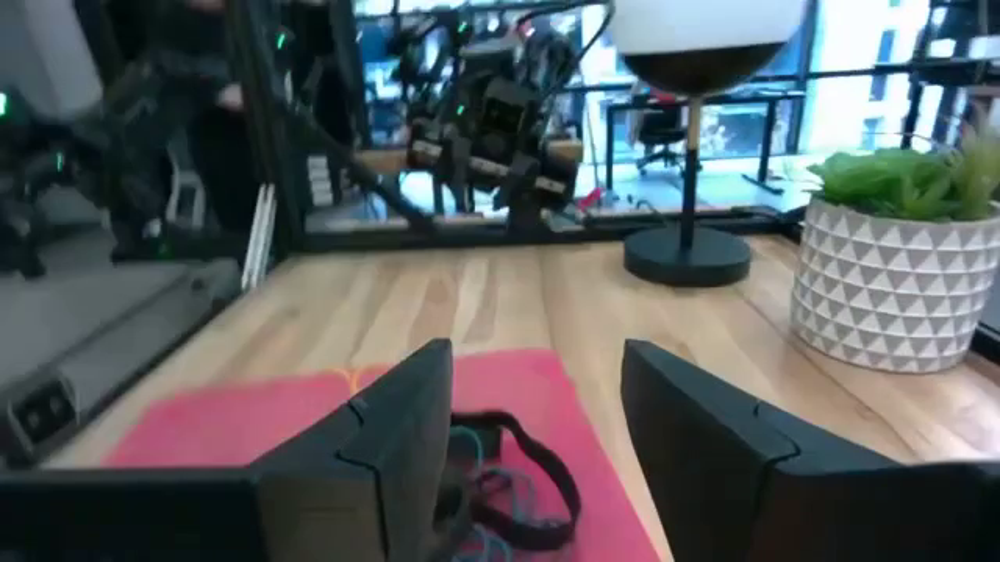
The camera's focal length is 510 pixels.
With 5 in more along my pointing direction, would I still be short of the patterned plant pot at pixel (894, 275)? Reply YES or NO.
YES
left or right to line up w/ the patterned plant pot at pixel (894, 275)?
Right
